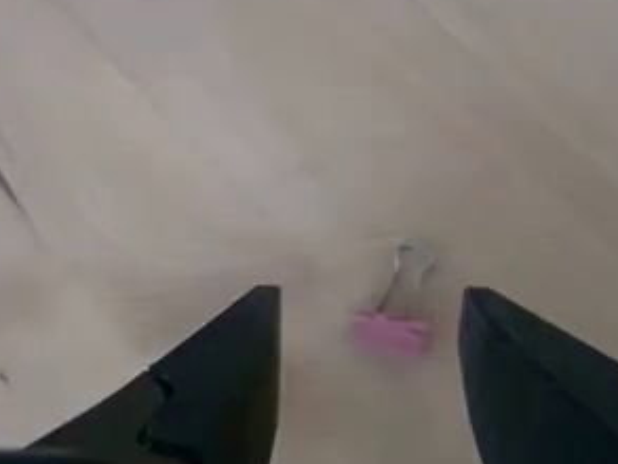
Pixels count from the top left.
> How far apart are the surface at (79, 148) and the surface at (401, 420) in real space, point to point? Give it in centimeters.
10.2
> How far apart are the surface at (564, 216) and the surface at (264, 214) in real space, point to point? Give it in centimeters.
6.6
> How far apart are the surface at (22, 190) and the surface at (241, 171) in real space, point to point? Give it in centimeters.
6.1
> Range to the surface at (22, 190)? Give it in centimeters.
17.6
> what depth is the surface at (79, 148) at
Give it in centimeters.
17.1
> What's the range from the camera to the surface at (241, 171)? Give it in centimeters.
16.1
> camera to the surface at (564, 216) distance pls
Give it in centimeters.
14.3
